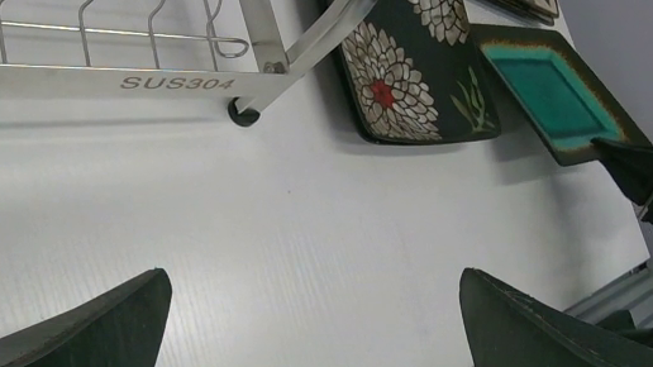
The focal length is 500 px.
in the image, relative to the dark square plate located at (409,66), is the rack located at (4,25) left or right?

Left

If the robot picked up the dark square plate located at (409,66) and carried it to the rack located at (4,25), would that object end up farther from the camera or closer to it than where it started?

Closer

